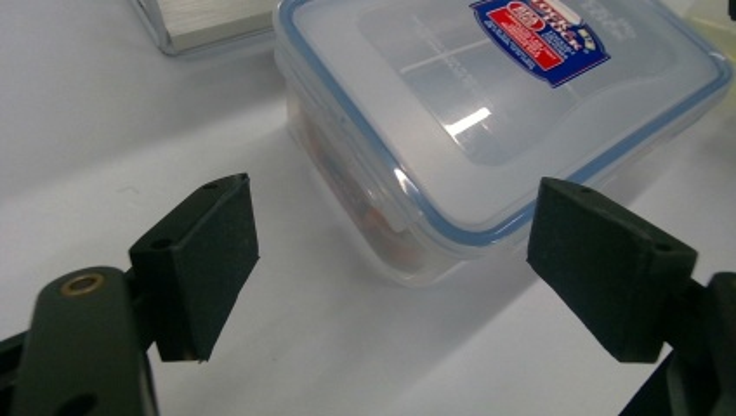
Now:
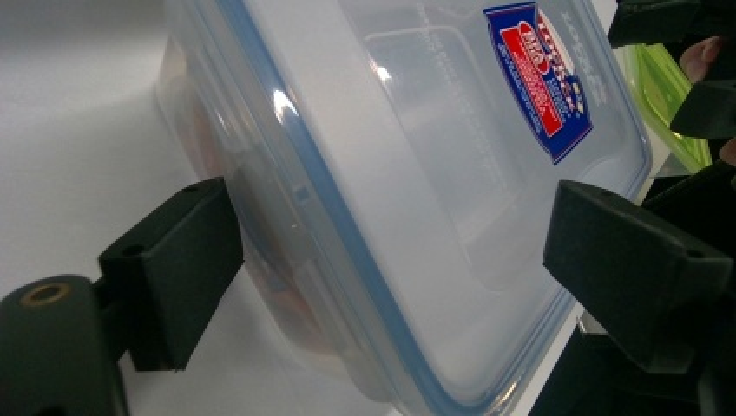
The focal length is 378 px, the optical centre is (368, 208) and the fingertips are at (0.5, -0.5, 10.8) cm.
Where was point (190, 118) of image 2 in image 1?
[303, 126]
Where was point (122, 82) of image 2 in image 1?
[271, 123]
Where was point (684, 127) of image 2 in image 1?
out of view
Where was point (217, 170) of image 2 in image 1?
[320, 150]
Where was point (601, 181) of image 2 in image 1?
[631, 99]
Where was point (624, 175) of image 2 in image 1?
[679, 90]
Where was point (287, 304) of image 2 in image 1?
[370, 223]
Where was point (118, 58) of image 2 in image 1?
[267, 110]
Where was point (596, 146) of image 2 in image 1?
[619, 71]
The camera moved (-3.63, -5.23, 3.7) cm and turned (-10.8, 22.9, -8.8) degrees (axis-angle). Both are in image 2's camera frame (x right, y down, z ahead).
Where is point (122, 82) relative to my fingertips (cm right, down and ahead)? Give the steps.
In image 1: (271, 123)
Lens distortion: small
With the camera's turn undone = (271, 123) rotated by (10.8, -22.9, 8.8) degrees = (91, -18)
Parallax in y = -18 - 82 = -100 px
Pixels from centre = -18 - 208 = -226 px
Depth = (focal length × move down - pixels from centre × move ahead) / parallax = (378 × (-5.23) - (-226) × 3.7) / (-100) = (-1976.94 - (-836.2)) / (-100) = -1140.74 / (-100) = 11.4 cm
Right of the camera = (x - centre x) × depth / focal length = (122 - 368) × 11.4 / 378 = -7.4 cm
Down from the camera = (y - centre y) × depth / focal length = (82 - 208) × 11.4 / 378 = -3.8 cm
Offset = (right, down, depth) - fingertips = (-7.4, -3.8, 11.4) - (0.5, -0.5, 10.8) = (-7.9, -3.3, 0.6) cm
Between the fingers? no
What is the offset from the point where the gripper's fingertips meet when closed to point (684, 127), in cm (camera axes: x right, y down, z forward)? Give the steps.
In image 1: out of view, so can't triangulate
Depth ≈ 17.0 cm
Right of the camera ≈ 14.4 cm
Down from the camera ≈ -3.7 cm
Offset = (right, down, depth) - fingertips = (14.4, -3.7, 17.0) - (0.5, -0.5, 10.8) = (13.9, -3.2, 6.2) cm
Between the fingers? no
